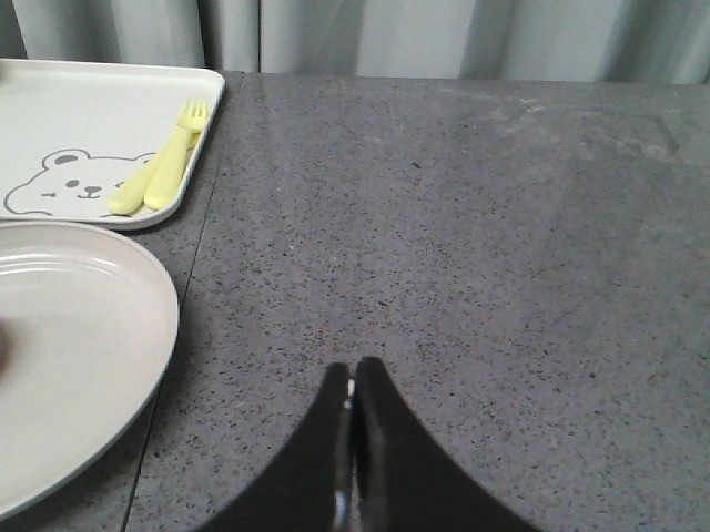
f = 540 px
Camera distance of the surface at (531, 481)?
262mm.
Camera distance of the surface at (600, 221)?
432mm.
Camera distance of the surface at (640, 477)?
267mm.
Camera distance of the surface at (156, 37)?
588mm.
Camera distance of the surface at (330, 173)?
462mm.
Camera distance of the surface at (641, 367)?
320mm.
